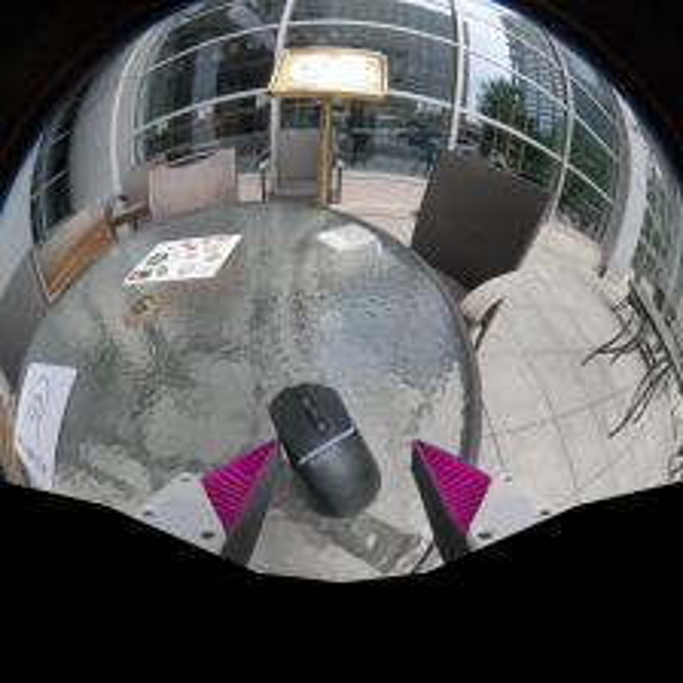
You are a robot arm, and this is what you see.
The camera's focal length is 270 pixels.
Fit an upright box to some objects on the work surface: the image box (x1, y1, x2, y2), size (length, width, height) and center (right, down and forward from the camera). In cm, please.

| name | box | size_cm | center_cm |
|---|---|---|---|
| black computer mouse | [268, 384, 381, 518] | [11.0, 5.7, 4.3] | [-1.4, 8.4, 19.5] |

